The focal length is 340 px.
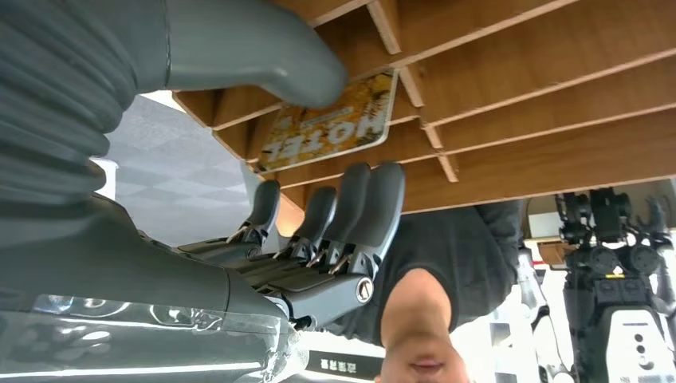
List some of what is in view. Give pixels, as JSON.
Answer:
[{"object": "yellow card", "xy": [331, 120]}]

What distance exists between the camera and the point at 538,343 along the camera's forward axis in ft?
4.739

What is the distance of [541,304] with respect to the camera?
149.6cm

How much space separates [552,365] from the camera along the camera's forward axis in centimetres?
140.3

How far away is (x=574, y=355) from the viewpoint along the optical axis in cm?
149.0
